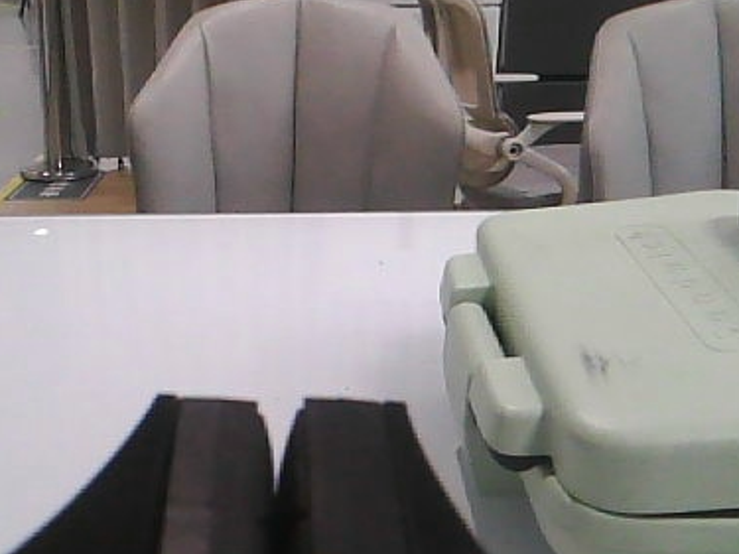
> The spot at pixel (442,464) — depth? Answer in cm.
50.7 cm.
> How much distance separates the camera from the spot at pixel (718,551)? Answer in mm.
376 mm.
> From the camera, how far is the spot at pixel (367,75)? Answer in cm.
149.4 cm.
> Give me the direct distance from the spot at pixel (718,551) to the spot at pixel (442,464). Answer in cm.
16.0 cm.
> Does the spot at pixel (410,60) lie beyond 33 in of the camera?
Yep.
